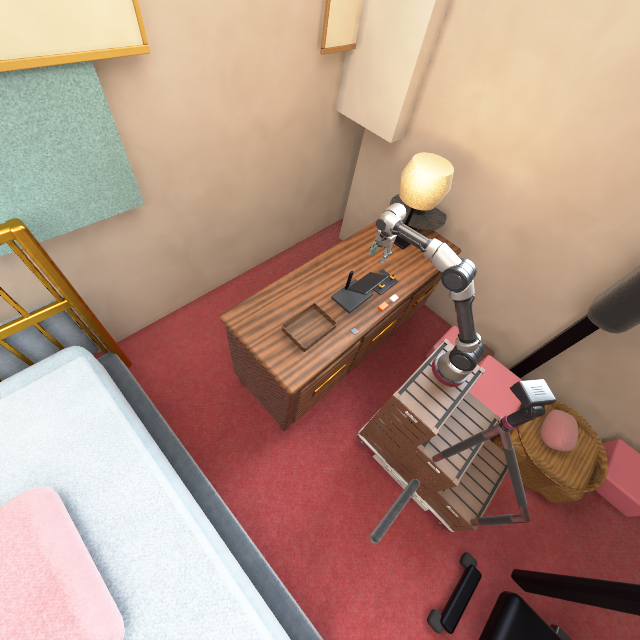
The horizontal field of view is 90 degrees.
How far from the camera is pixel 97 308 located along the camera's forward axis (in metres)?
2.081

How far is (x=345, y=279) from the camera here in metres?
1.931

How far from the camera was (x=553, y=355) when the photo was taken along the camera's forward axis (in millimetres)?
2302

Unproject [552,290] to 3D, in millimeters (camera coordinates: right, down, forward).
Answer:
(1576, -200, 2147)

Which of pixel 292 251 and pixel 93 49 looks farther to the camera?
pixel 292 251

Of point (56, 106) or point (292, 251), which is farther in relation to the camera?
point (292, 251)

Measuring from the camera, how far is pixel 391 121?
2.169 metres

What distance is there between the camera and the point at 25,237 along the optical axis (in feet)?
4.181

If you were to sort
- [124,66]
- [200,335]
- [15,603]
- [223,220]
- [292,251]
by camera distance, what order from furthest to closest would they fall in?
[292,251], [200,335], [223,220], [124,66], [15,603]

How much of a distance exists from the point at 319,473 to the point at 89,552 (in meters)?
1.243

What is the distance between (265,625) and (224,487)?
85.3cm

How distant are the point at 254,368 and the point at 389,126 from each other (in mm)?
1872

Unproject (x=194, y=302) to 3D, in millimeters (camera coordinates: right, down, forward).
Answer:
(-1070, -149, 2701)

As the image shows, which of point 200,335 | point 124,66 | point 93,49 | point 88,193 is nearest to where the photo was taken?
point 93,49

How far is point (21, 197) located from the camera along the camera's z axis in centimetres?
136.0

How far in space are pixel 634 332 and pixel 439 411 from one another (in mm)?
1457

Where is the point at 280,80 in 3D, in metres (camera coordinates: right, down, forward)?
(-0.242, -1.467, 1.941)

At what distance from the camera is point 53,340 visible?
170.3 cm

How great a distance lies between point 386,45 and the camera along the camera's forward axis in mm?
1939

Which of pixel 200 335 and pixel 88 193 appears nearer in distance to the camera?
pixel 88 193

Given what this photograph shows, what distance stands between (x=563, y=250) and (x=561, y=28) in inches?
44.24

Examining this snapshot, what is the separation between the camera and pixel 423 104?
2.107 meters

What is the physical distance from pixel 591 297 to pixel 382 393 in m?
1.495
